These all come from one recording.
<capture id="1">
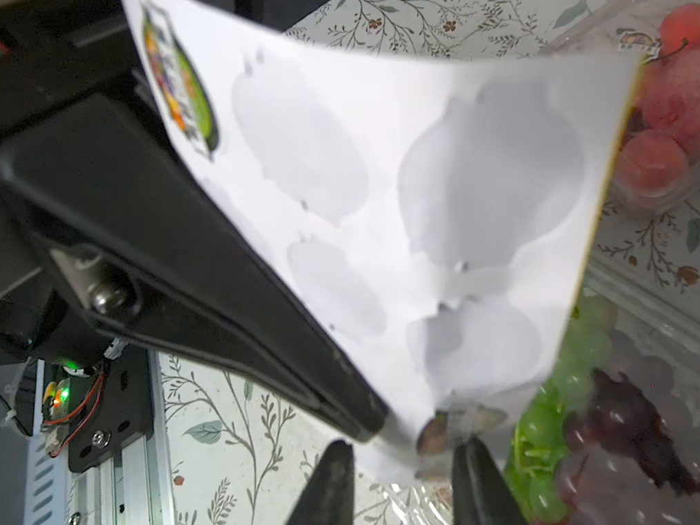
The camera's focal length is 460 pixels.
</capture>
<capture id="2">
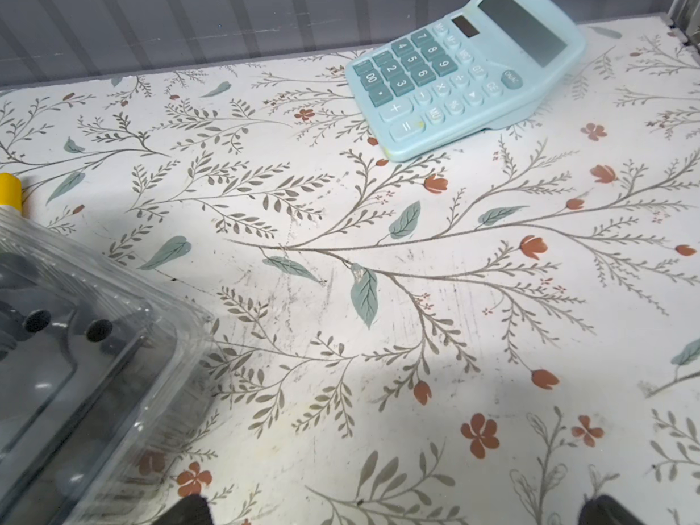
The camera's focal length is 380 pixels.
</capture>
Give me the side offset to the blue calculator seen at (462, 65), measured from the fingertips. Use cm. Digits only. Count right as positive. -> +4
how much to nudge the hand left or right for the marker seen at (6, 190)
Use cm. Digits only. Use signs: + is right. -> -27
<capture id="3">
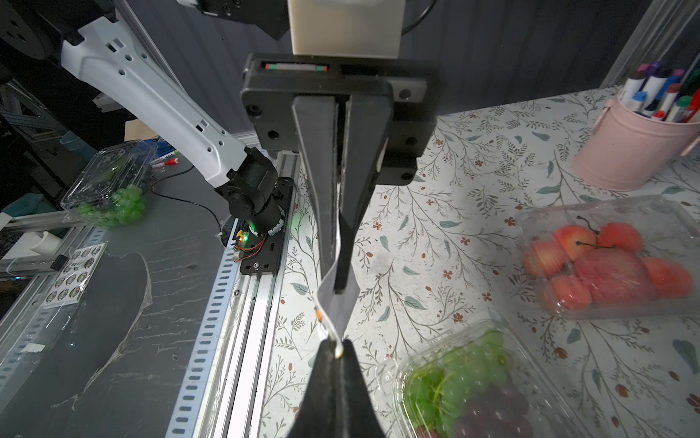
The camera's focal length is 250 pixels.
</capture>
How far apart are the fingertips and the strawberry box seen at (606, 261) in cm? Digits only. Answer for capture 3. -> 35
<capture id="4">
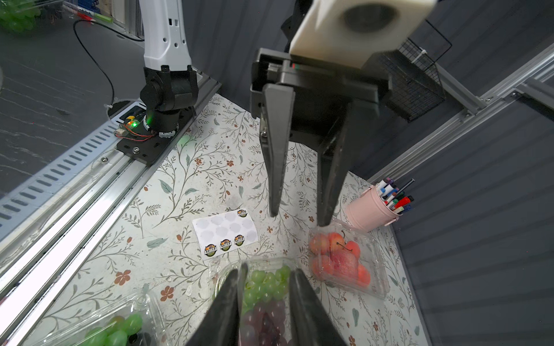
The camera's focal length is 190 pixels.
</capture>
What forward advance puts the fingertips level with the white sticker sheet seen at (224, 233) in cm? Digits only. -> 21
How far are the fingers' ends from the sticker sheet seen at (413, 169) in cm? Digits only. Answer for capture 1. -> 7
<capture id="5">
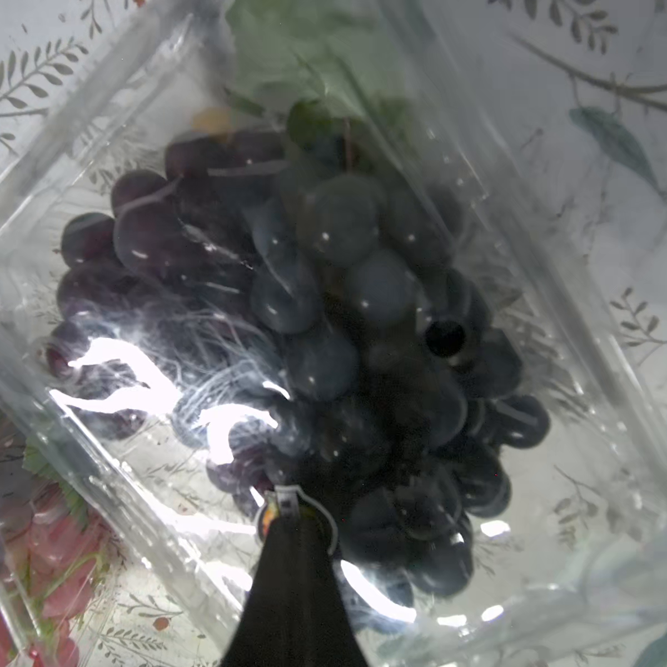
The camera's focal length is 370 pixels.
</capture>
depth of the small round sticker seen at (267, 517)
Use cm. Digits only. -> 9
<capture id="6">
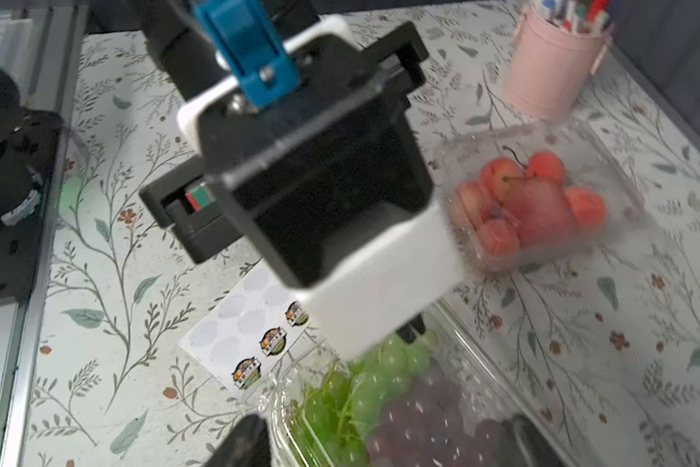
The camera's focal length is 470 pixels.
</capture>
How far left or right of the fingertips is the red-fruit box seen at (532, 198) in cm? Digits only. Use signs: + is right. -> +13
